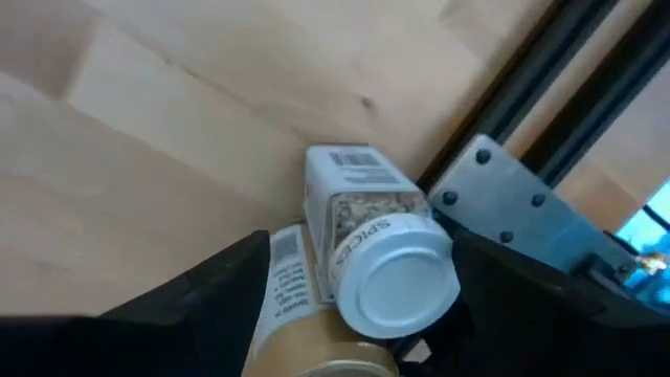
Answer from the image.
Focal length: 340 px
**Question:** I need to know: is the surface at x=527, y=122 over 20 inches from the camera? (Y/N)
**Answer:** N

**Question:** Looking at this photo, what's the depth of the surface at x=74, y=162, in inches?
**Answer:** 7 inches

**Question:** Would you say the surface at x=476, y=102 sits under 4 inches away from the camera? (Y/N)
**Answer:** N

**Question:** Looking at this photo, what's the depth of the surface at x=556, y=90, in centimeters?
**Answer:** 21 centimeters

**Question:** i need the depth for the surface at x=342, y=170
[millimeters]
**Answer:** 154 millimeters

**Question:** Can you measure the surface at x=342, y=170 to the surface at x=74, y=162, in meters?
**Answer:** 0.15 meters

